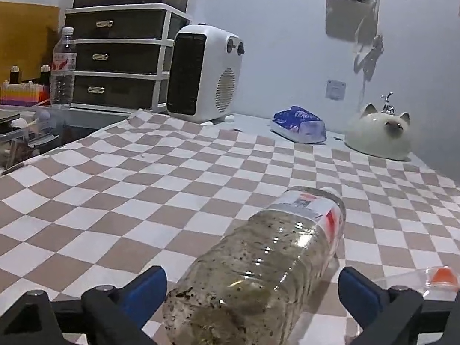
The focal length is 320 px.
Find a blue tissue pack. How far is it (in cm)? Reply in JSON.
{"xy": [299, 124], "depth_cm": 70.0}
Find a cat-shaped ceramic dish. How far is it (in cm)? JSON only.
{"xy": [380, 135], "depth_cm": 70.5}
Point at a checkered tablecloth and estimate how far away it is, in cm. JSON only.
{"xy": [83, 206], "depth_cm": 29.6}
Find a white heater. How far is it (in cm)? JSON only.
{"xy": [207, 77], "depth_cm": 64.3}
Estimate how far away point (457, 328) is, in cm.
6.4
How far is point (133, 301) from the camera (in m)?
0.101
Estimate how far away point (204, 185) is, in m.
0.399
